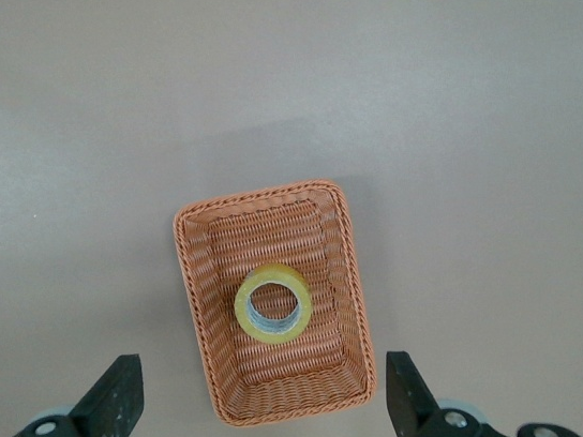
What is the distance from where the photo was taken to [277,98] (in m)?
0.615

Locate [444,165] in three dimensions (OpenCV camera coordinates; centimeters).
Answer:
(23.2, -8.1, 62.6)

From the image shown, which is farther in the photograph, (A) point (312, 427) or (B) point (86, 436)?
(A) point (312, 427)

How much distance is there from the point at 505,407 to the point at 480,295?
198mm

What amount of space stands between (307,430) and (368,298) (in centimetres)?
24.5

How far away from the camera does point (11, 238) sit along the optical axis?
649 mm

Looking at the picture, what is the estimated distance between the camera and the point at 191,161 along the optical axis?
0.630 m

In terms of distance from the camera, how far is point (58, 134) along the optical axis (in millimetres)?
626

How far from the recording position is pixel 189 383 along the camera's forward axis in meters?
0.682

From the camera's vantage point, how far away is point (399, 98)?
61.3cm

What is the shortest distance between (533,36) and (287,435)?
2.393 feet

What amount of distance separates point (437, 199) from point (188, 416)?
0.535 meters

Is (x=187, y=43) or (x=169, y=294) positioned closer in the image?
(x=187, y=43)

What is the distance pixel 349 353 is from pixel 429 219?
0.244m

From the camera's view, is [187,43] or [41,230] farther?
[41,230]

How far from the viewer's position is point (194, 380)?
0.680m

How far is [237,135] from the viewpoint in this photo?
0.623 metres

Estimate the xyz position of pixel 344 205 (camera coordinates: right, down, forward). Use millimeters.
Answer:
(73, -19, 568)

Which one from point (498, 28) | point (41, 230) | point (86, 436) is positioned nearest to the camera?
point (86, 436)

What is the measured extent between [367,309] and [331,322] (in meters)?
0.060

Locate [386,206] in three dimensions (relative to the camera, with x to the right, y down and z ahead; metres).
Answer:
(0.146, -0.019, 0.636)

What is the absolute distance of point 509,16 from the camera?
0.594 metres

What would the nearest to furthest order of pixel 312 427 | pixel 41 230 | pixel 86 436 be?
pixel 86 436, pixel 41 230, pixel 312 427
